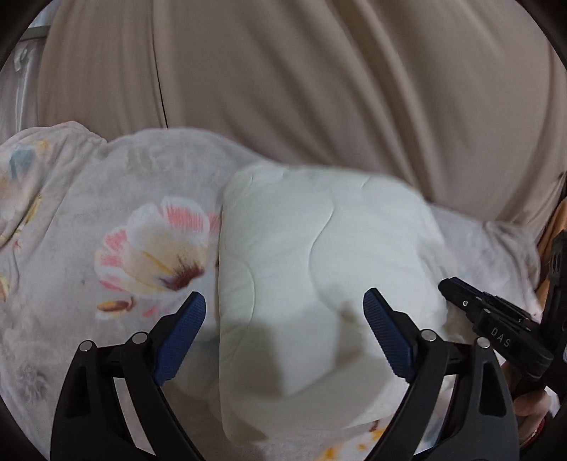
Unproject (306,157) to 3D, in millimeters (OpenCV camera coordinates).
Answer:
(47, -148, 424)

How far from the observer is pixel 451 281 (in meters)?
0.154

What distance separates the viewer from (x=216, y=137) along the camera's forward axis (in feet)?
1.241

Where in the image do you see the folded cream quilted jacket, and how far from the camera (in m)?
[319, 270], 0.147 m

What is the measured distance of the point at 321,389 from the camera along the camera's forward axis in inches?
3.93

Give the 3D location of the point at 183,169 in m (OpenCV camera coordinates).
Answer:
(-0.169, -0.104, 0.333)

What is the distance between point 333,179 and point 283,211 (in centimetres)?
7.1

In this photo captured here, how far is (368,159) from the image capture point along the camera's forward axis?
404 mm

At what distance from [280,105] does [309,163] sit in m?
0.136

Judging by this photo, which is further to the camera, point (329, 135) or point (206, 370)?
point (329, 135)

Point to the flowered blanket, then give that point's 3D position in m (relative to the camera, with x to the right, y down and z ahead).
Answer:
(106,198), at (-0.298, -0.055, 0.279)

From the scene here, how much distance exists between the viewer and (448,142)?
333mm

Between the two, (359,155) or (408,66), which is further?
(359,155)

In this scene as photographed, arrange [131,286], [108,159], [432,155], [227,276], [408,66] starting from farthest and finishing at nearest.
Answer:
[432,155] → [108,159] → [408,66] → [131,286] → [227,276]

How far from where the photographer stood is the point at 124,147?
0.333 m

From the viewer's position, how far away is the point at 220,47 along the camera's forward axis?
260mm

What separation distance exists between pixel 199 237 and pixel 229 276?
0.484 ft

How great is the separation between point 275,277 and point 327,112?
1.041 feet

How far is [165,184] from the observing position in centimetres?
31.4
